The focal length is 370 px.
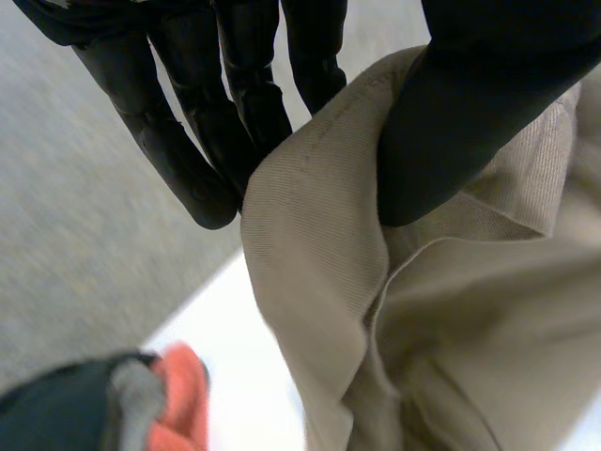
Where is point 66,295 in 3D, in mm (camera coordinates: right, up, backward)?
(-367, -105, -571)

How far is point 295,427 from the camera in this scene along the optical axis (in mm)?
308

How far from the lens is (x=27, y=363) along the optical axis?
1.856ft

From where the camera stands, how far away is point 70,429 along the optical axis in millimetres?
327

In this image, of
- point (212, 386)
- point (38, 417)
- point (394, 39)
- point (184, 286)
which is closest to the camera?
point (38, 417)

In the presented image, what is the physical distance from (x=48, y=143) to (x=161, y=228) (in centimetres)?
20.3

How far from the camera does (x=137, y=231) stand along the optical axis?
1.976 feet

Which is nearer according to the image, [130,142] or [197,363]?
[197,363]

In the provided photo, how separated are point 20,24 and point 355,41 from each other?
1.877ft

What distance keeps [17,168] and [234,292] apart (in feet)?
1.166

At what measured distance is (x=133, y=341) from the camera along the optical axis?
62.7 cm

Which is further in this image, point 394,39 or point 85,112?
point 394,39

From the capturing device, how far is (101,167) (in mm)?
566

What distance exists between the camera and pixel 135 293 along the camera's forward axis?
61.5 centimetres

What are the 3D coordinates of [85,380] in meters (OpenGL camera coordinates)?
(-0.233, -0.164, -0.395)

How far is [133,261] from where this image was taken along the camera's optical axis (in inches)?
23.85

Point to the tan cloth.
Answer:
(319, 243)

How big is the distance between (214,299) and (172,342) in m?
0.090
